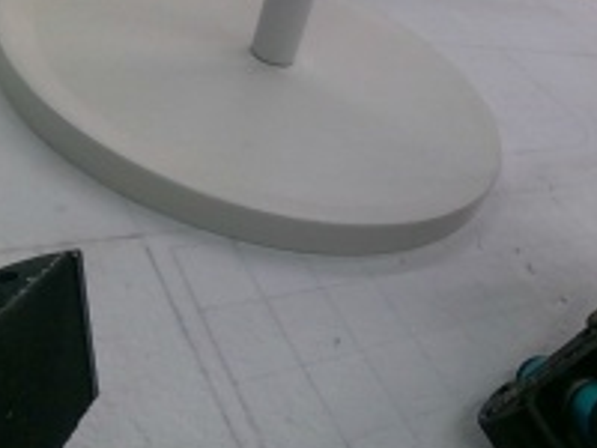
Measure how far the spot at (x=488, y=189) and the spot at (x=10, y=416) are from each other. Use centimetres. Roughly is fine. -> Somewhere around 21cm.
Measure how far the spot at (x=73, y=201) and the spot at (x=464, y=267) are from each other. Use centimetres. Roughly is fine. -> Somewhere around 13cm.
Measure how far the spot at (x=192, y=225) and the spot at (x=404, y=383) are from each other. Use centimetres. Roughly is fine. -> Somewhere around 8cm.
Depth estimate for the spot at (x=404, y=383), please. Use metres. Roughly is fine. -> It's roughly 0.18m from the lens.
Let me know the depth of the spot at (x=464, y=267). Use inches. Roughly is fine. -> I'd say 9in.
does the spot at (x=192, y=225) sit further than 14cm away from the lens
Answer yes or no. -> yes
